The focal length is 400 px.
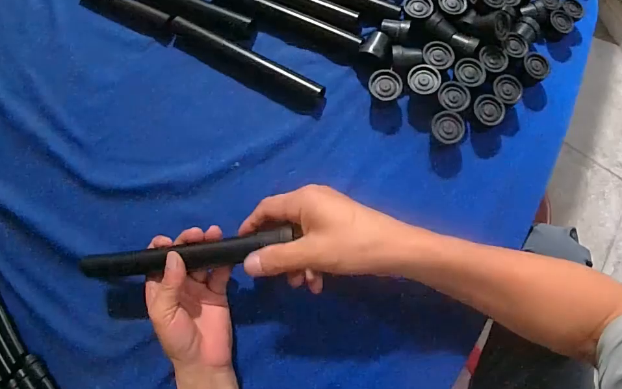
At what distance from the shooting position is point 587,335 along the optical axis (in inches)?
10.93

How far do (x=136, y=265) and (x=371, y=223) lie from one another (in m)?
0.24

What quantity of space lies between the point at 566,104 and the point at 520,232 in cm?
17.2

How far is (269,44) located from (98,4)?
0.927ft

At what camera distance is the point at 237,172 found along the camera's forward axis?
1.379 ft

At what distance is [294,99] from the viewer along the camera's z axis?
17.03 inches

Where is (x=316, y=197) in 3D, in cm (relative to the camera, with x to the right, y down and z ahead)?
(0.5, 0.3, 31.5)

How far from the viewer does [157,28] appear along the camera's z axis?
453 mm

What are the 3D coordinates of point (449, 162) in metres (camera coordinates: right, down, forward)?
(0.148, -0.033, 0.408)

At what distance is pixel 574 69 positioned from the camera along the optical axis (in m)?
0.41

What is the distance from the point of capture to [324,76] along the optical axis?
43.0 cm

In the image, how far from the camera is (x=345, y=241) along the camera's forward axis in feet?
1.00

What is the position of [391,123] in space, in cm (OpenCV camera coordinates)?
(8.7, -7.6, 41.8)

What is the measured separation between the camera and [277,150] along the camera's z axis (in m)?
0.42

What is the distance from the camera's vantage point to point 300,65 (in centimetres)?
43.5
